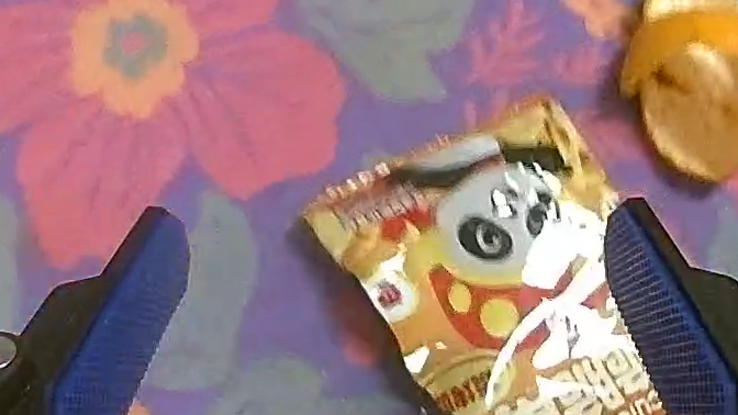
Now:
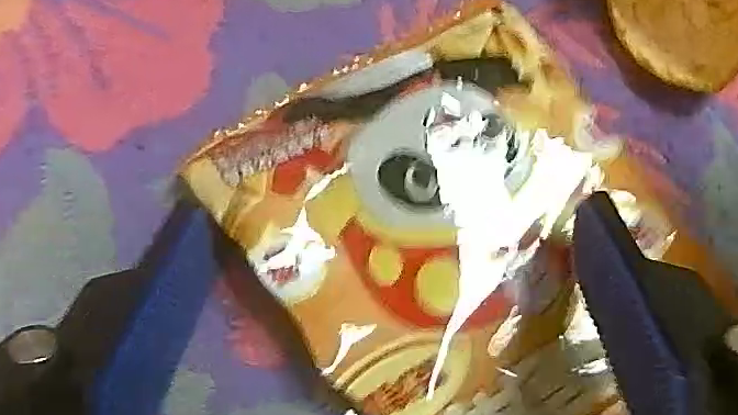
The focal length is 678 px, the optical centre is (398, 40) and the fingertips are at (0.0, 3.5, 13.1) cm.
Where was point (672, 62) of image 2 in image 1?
[690, 156]
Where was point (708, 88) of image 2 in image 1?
[718, 178]
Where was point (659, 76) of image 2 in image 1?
[679, 167]
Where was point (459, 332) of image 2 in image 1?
[511, 352]
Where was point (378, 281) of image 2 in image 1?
[454, 311]
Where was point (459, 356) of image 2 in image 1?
[509, 369]
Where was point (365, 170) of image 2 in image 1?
[449, 227]
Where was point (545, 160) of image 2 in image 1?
[582, 228]
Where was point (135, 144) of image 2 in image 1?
[273, 195]
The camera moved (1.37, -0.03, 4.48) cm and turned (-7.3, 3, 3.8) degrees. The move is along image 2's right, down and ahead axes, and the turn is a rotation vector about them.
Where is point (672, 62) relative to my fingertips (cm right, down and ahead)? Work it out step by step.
Same point in image 1: (690, 156)
Lens distortion: too large to triangulate
Depth ≈ 15.8 cm
Right of the camera ≈ 6.8 cm
Down from the camera ≈ 0.5 cm
Offset = (right, down, depth) - fingertips = (6.8, 0.5, 15.8) - (0.0, 3.5, 13.1) = (6.8, -3.0, 2.7) cm
If I closed now, would that point be between the fingertips? no
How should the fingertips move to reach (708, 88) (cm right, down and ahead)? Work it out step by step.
Same point in image 1: (718, 178)
Lens distortion: too large to triangulate
Depth ≈ 15.7 cm
Right of the camera ≈ 7.8 cm
Down from the camera ≈ 1.2 cm
Offset = (right, down, depth) - fingertips = (7.8, 1.2, 15.7) - (0.0, 3.5, 13.1) = (7.8, -2.3, 2.6) cm
If I closed now, would that point be between the fingertips? no
